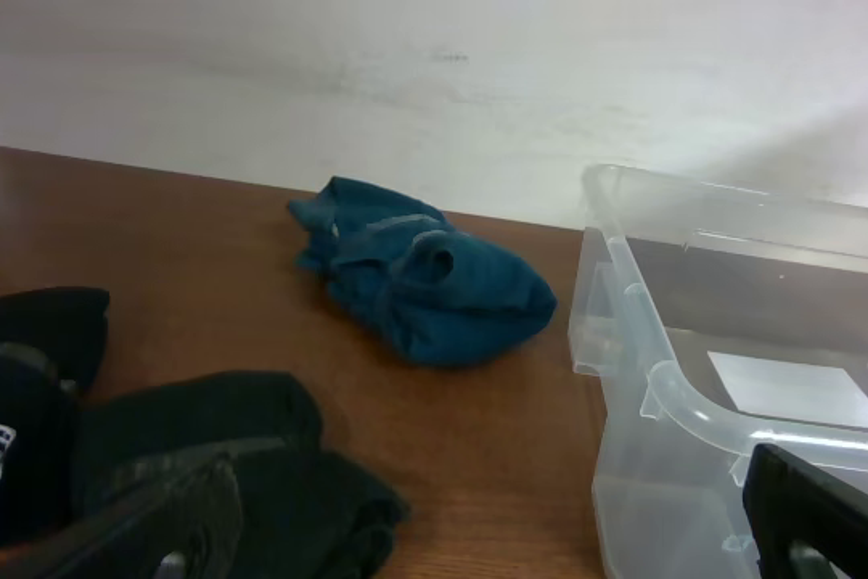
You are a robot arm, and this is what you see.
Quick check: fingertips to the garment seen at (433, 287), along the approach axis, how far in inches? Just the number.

9.8

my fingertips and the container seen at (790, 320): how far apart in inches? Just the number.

17.3

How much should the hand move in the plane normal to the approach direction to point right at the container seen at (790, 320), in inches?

right by 10.0; down by 5.9

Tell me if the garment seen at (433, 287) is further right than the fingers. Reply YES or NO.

NO

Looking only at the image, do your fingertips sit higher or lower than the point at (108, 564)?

higher

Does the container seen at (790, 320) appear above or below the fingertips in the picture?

above

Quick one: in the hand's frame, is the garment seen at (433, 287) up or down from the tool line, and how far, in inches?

down by 3.2

